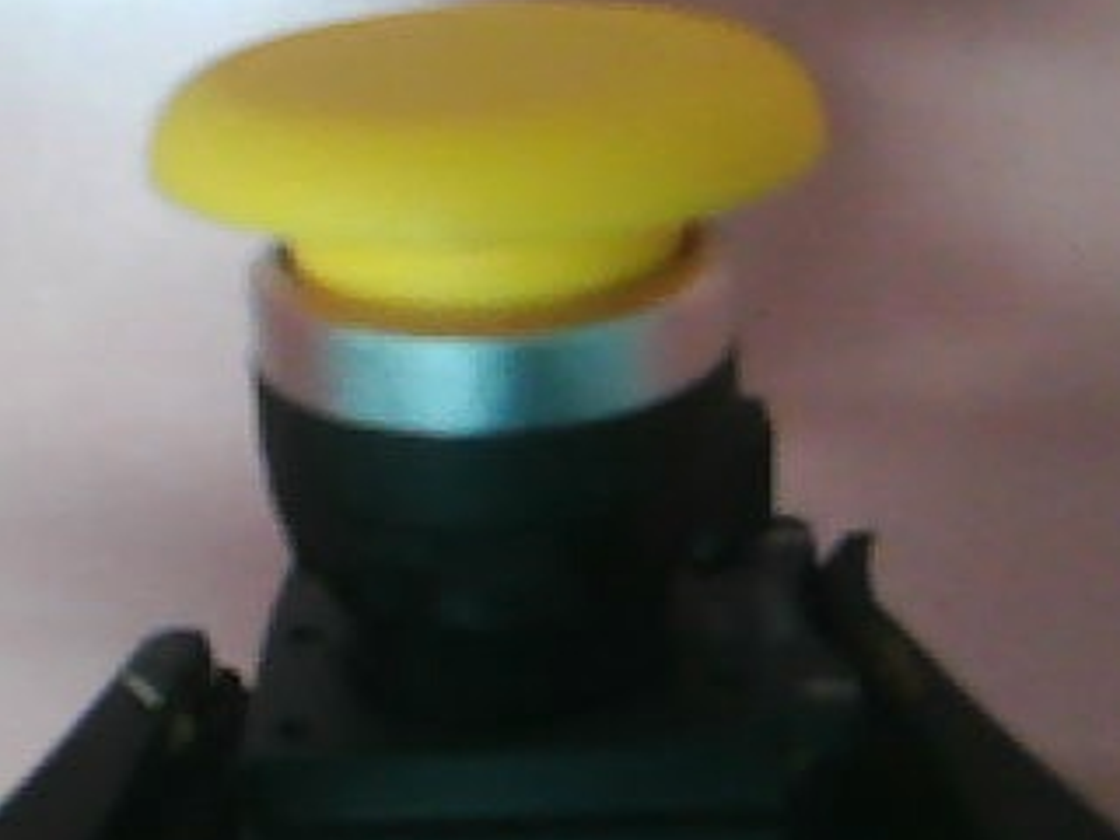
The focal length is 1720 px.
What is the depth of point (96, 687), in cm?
17.1
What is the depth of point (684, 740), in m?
0.096
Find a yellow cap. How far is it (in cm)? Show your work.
Pixel: (491, 162)
Edges: (173, 198), (820, 121)
Size in the image = sqrt((820 - 173)^2 + (198 - 121)^2) = 652 px
Actual size ≈ 3.7 cm
Depth = focal length * actual size / size in the image = 1720 * 3.7 / 652 = 9.8 cm
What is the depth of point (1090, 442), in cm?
16.1
